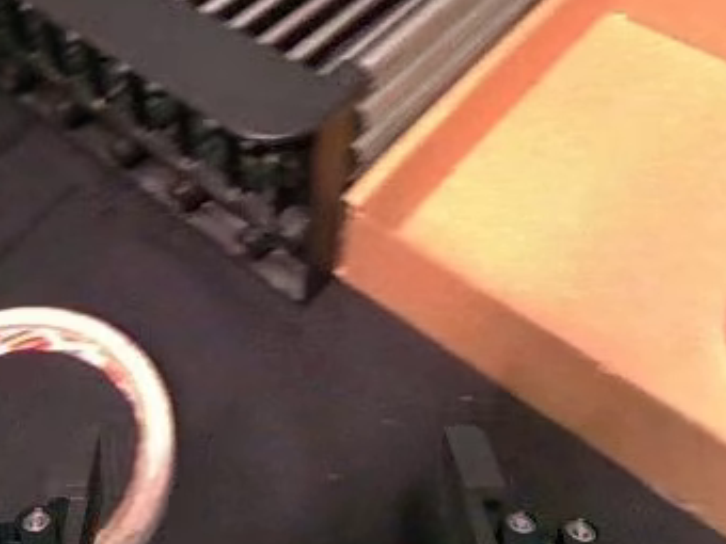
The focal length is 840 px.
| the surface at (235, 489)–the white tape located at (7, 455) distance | 6.8 cm |
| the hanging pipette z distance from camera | Not in the image |
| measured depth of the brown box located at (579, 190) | 31.8 cm |
